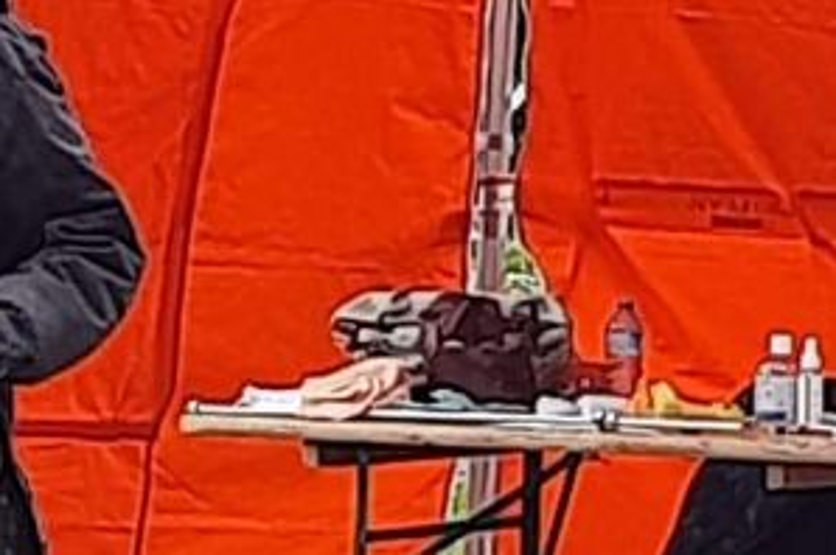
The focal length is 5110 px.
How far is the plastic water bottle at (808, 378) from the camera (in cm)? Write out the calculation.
Edge pixels: (811, 337), (809, 431)
Real span ≈ 20.3 cm
Span in pixels = √((811 − 809)² + (431 − 337)²) = 94 px
Distance = focal length × real span ÷ span in pixels = 5110 × 20.3 ÷ 94 = 1103.5 cm
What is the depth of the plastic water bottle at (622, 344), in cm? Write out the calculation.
Edge pixels: (625, 300), (624, 398)
Real span ≈ 23.6 cm
Span in pixels = √((625 − 624)² + (398 − 300)²) = 98 px
Distance = focal length × real span ÷ span in pixels = 5110 × 23.6 ÷ 98 = 1230.6 cm
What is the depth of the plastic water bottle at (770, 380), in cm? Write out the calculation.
Edge pixels: (777, 332), (770, 425)
Real span ≈ 20.0 cm
Span in pixels = √((777 − 770)² + (425 − 332)²) = 93 px
Distance = focal length × real span ÷ span in pixels = 5110 × 20.0 ÷ 93 = 1098.9 cm
